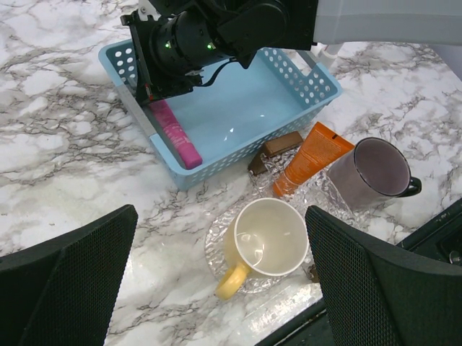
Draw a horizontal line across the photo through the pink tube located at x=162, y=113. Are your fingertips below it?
Yes.
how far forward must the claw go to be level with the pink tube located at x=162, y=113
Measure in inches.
9.9 inches ahead.
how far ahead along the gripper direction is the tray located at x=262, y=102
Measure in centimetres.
Estimated 33.2 centimetres.
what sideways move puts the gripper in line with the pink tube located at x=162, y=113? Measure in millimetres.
My estimate is 95 millimetres to the left.
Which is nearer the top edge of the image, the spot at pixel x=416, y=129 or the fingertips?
The spot at pixel x=416, y=129 is nearer the top of the image than the fingertips.
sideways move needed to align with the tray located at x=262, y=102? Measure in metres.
Roughly 0.057 metres to the right for the tray located at x=262, y=102.
